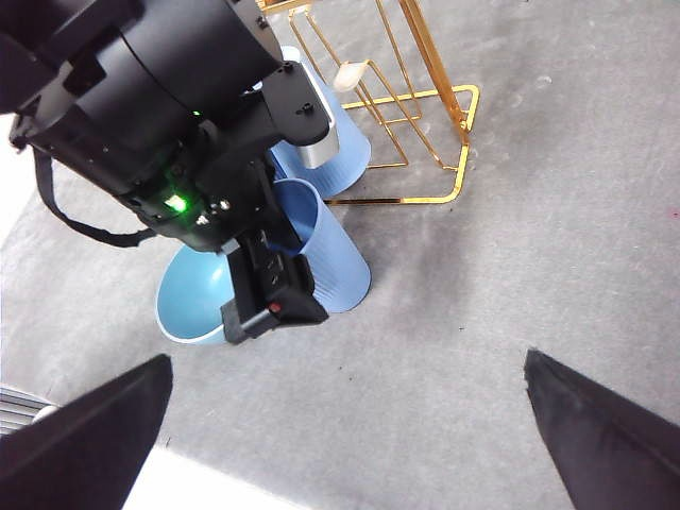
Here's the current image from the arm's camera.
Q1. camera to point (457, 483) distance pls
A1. The z-distance from the camera to point (457, 483) is 31.2 cm.

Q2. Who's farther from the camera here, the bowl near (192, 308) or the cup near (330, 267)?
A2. Checking the bowl near (192, 308) against the cup near (330, 267), the farther from the camera turns out to be the bowl.

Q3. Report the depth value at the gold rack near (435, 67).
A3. Along the camera's viewing axis, the gold rack near (435, 67) is 36.1 cm out.

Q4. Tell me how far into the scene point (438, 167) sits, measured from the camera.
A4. Point (438, 167) sits 43.5 cm from the camera.

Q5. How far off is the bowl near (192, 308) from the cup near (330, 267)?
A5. The cup near (330, 267) and the bowl near (192, 308) sit about 19.0 cm from each other.

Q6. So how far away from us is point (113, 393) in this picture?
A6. Point (113, 393) sits 9.9 cm from the camera.

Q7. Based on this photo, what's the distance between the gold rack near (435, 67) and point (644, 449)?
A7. In the real scene, the gold rack near (435, 67) and point (644, 449) are separated by 33.0 cm, point to point.

